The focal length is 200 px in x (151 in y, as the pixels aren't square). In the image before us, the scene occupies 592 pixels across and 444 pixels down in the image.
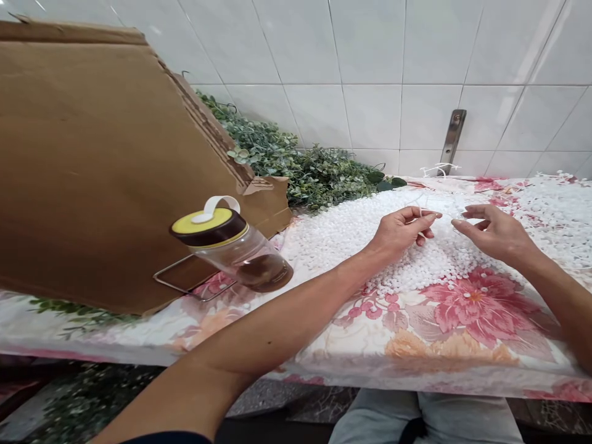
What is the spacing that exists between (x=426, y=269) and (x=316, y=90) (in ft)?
1.999

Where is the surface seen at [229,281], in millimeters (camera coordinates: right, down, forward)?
(-101, 138, 438)

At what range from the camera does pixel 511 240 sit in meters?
0.171

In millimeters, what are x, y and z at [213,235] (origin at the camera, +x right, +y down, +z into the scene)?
(-81, 21, 293)

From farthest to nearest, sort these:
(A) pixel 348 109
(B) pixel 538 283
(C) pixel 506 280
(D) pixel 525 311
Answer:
1. (A) pixel 348 109
2. (C) pixel 506 280
3. (D) pixel 525 311
4. (B) pixel 538 283

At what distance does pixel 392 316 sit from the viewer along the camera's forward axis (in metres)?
0.261

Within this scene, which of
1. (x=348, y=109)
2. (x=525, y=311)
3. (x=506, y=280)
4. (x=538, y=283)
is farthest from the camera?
(x=348, y=109)

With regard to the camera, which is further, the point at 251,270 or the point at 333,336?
the point at 251,270

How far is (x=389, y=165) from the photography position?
58.6 cm

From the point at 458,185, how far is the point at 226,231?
575 millimetres

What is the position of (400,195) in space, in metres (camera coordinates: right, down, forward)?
(0.242, -0.089, 0.440)

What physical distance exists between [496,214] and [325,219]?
0.339 meters

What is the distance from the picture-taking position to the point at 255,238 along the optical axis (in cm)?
31.5

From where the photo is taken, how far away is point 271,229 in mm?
503

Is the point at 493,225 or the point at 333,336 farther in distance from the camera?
the point at 333,336

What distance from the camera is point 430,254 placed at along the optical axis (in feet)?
0.970

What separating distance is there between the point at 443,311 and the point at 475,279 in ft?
0.312

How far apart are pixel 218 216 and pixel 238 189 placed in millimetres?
133

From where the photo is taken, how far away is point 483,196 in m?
0.401

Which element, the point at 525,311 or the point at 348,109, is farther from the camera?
the point at 348,109

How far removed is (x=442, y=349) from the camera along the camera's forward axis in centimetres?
20.1

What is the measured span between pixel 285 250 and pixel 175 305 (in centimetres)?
18.4

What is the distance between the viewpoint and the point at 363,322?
27.4 cm
